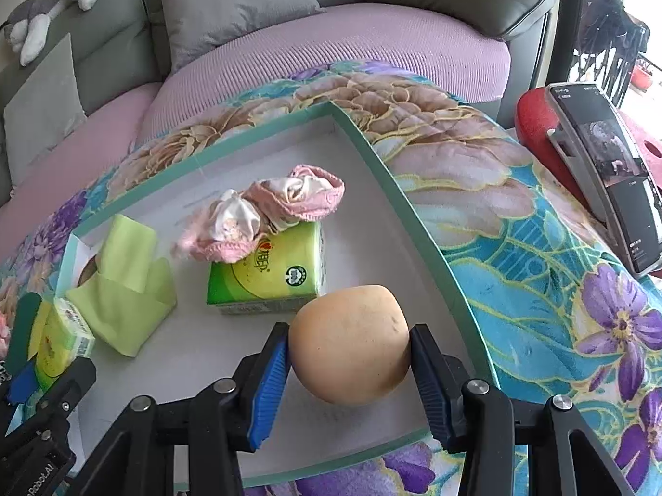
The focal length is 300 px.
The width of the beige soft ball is 4.5 cm.
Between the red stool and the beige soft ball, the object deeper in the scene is the red stool.
